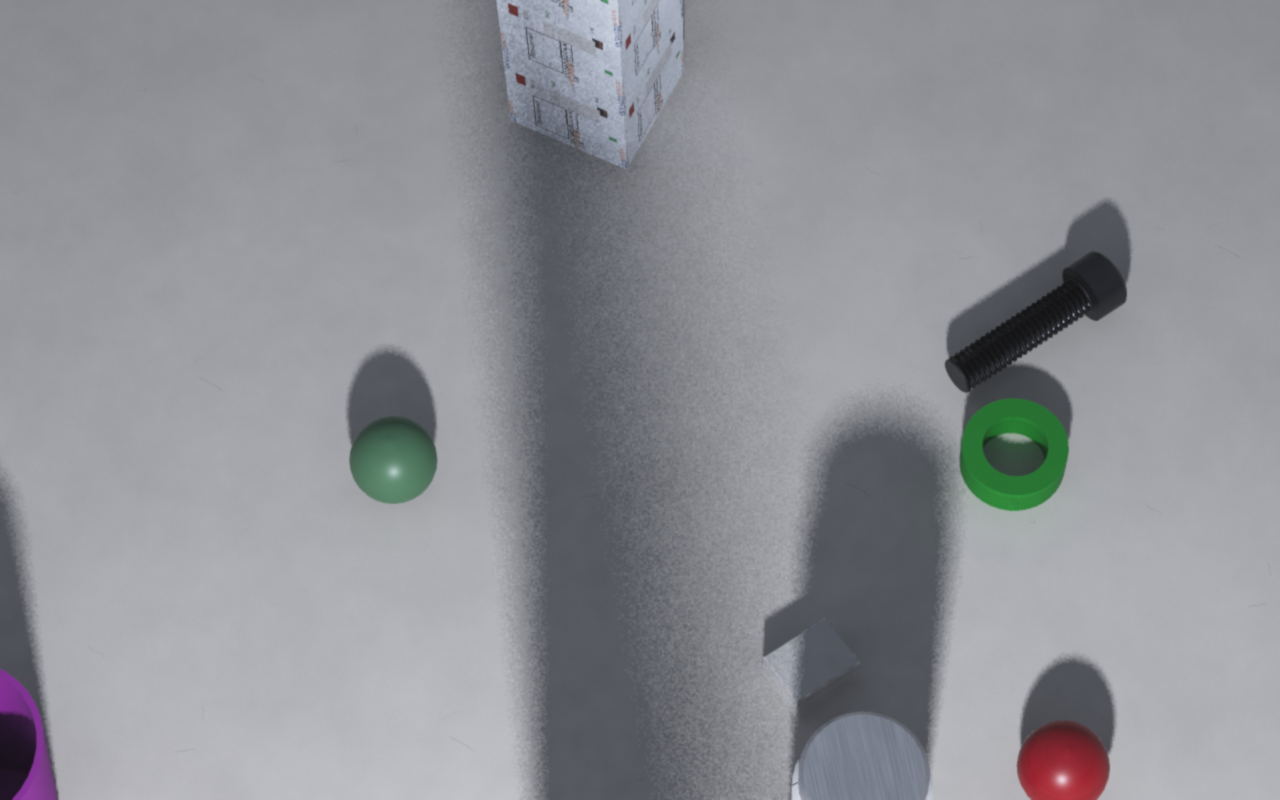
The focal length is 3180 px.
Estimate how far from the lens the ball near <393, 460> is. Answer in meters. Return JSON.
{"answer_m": 1.52}

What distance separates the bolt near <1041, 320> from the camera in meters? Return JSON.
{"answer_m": 1.57}

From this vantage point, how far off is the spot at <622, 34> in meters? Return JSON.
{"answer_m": 1.53}

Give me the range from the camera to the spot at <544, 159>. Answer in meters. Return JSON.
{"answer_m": 1.64}

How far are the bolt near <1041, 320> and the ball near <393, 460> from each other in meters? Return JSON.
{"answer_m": 0.33}

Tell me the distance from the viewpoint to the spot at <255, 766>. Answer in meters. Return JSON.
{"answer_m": 1.50}

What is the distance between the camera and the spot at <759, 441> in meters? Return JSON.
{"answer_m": 1.57}

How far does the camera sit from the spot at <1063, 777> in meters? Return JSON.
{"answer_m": 1.45}

